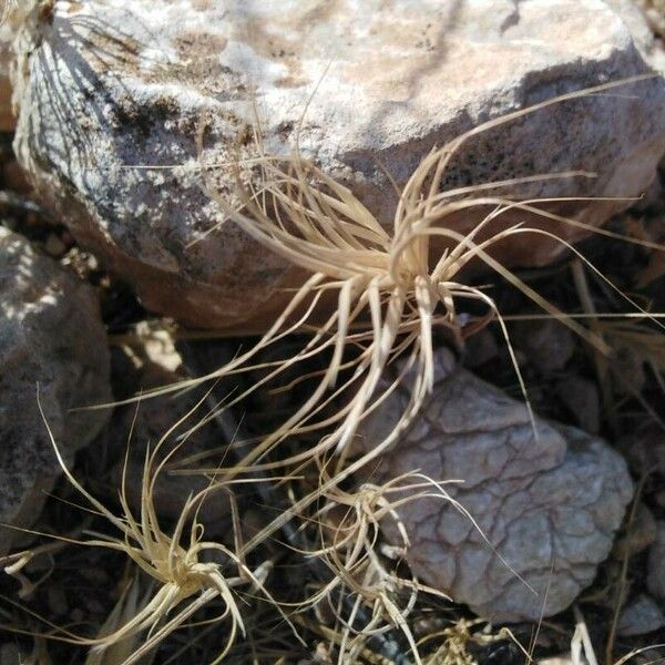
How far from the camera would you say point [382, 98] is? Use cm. 37.2 cm
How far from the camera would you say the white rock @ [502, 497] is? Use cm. 39.7 cm
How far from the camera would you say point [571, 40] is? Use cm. 38.7 cm
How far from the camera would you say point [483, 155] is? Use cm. 37.1 cm
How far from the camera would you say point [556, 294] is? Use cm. 44.2 cm
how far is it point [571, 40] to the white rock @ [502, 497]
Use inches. 5.0 in
